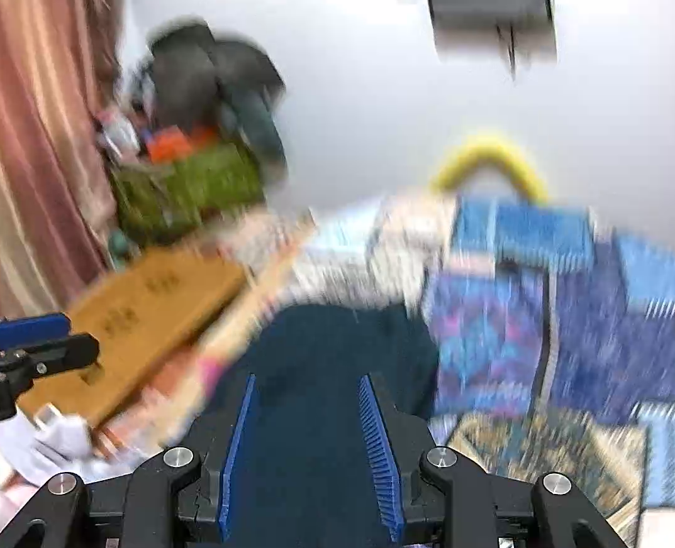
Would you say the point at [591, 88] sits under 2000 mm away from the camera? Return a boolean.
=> True
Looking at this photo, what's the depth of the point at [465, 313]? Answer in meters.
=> 0.540 m
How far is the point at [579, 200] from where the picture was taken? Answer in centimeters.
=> 117.4 cm
